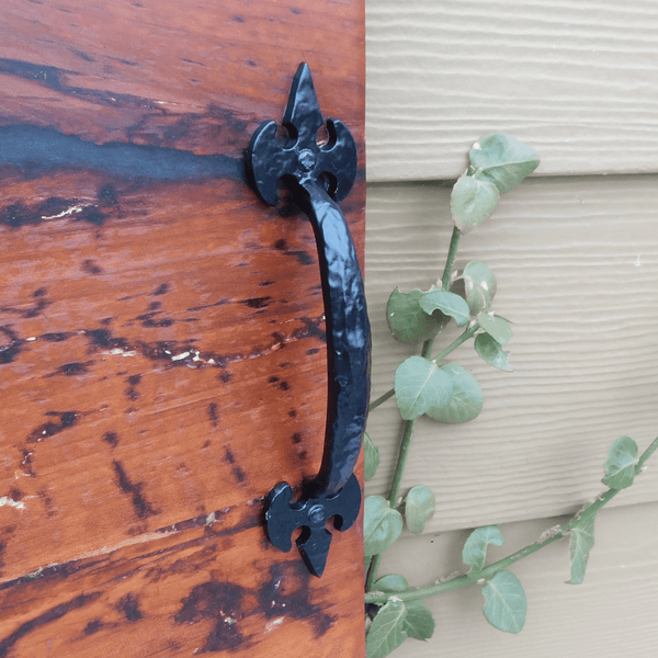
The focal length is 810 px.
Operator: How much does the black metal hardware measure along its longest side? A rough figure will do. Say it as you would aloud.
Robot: Nineteen centimetres
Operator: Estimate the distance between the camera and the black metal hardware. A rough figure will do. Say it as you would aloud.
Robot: Thirty centimetres
